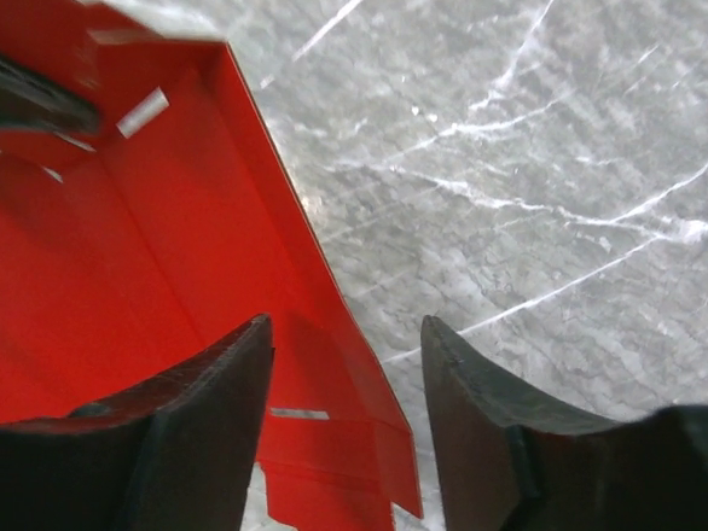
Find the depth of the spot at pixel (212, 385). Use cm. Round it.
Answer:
I'd estimate 9 centimetres.
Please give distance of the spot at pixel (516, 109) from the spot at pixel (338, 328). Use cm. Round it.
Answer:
I'd say 19 centimetres.
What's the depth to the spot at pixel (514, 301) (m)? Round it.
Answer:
Depth: 0.26 metres.
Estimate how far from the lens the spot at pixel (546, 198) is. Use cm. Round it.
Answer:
It's about 27 centimetres away.
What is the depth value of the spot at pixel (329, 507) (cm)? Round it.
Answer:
Roughly 20 centimetres.
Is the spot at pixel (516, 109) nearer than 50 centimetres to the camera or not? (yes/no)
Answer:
yes
